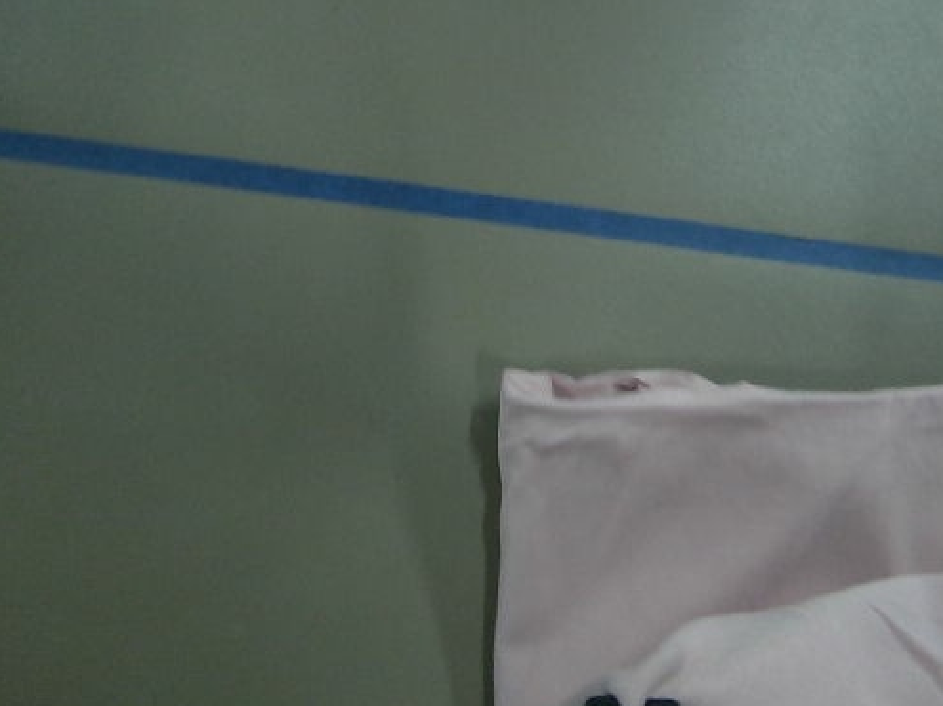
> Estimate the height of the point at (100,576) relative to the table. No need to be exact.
0 mm.
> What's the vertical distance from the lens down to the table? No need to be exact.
284 mm.
